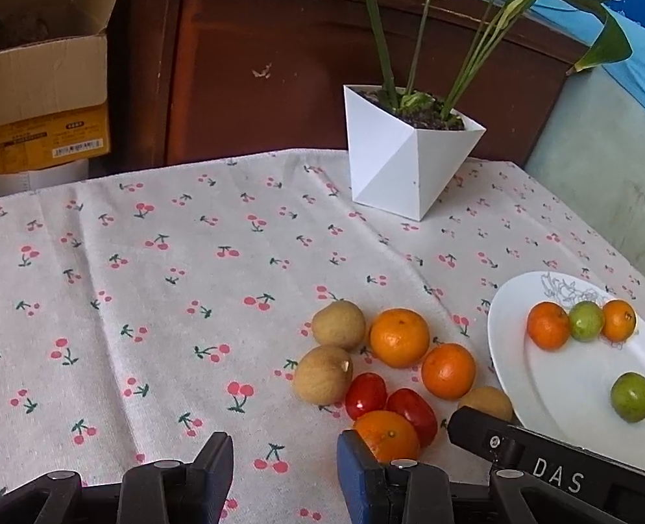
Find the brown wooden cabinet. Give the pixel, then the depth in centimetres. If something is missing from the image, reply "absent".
(286, 73), 35 cm
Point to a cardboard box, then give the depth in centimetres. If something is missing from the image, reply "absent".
(39, 80), 36 cm
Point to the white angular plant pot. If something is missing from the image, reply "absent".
(406, 161)
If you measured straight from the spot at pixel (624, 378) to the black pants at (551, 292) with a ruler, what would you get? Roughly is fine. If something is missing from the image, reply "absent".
absent
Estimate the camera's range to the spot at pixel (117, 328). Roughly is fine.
roughly 23 cm
